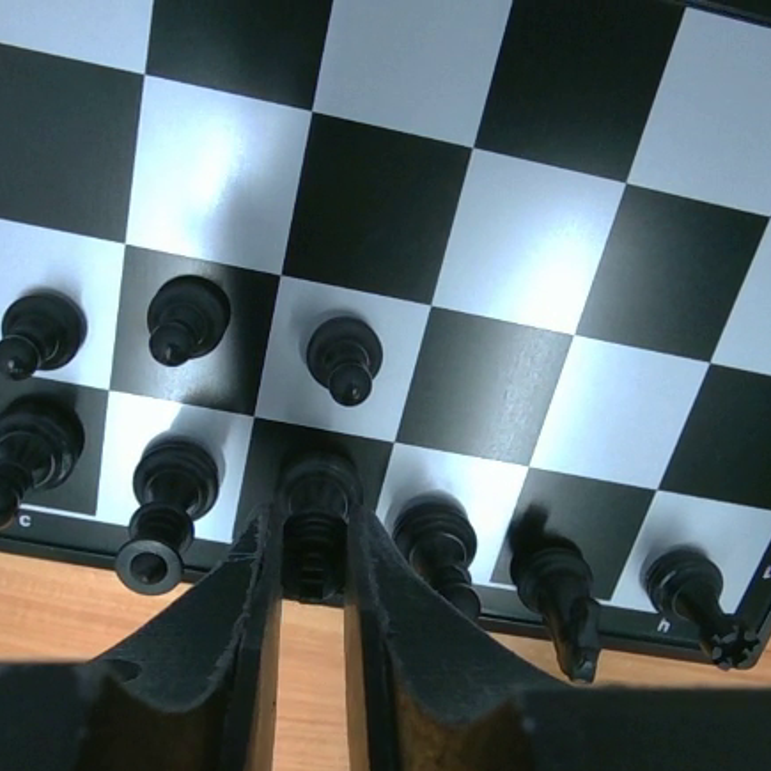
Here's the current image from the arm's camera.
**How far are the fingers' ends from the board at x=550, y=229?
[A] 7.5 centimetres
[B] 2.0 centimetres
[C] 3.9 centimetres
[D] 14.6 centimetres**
A

